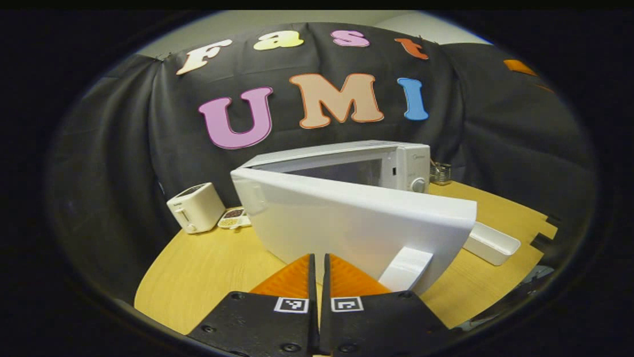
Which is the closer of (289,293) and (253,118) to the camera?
(289,293)

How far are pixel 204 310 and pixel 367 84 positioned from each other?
0.97 meters

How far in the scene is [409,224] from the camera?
0.11 metres

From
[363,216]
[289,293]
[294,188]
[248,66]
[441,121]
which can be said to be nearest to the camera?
[289,293]

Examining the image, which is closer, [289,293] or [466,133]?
[289,293]

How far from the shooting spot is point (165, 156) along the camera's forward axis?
59.6cm

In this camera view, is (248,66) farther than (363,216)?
Yes

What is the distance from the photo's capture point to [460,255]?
246 mm

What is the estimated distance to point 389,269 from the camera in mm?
109

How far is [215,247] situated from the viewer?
43.5 centimetres

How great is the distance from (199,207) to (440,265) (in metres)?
0.63

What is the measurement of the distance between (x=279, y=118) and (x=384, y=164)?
0.46 m

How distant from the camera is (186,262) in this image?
357mm

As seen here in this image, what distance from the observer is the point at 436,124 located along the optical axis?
0.75 meters

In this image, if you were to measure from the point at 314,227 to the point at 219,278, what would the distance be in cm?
30.3

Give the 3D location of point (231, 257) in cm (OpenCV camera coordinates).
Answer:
(-21.9, 22.0, 38.5)

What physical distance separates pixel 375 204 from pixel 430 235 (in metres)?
0.05

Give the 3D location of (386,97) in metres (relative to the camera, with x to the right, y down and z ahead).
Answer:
(0.307, -0.417, 0.701)

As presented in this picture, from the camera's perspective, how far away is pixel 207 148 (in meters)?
0.64

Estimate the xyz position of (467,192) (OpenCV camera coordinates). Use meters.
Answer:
(0.582, 0.050, 0.529)

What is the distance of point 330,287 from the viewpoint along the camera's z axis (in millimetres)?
89

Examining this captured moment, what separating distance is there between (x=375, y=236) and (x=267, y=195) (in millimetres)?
157

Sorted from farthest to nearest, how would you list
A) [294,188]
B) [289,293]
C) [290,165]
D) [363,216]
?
1. [290,165]
2. [294,188]
3. [363,216]
4. [289,293]
